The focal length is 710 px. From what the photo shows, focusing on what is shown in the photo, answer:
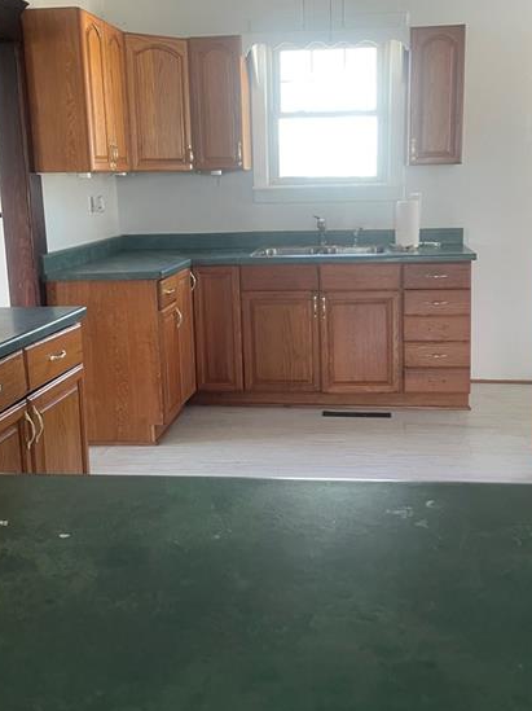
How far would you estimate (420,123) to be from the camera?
411 cm

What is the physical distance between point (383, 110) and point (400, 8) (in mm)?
607

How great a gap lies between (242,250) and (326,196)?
65cm

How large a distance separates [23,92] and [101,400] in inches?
61.4

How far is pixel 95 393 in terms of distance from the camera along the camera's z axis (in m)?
3.66

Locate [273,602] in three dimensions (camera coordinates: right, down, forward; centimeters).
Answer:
(1, 25, 76)

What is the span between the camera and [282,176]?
4.57 metres

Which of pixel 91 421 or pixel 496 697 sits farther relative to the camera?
pixel 91 421

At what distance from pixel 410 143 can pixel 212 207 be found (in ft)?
4.35

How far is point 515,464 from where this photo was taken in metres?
3.38

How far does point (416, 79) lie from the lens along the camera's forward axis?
159 inches

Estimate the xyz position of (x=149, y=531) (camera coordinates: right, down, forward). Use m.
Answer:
(-0.15, 0.22, 0.92)

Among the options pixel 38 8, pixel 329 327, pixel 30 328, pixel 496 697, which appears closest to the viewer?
pixel 496 697

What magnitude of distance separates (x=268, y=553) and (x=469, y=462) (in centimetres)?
274

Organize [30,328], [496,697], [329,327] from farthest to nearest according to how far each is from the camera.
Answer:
[329,327]
[30,328]
[496,697]

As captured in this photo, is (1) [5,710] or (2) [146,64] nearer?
(1) [5,710]

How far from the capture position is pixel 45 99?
11.1 feet

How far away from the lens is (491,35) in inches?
163

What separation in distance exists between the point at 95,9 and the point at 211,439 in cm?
272

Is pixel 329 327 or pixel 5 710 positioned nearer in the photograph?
pixel 5 710

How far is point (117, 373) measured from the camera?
3.63 m

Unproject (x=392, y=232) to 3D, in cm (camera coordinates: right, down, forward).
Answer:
(81, -78, 448)

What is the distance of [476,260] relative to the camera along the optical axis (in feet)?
14.7
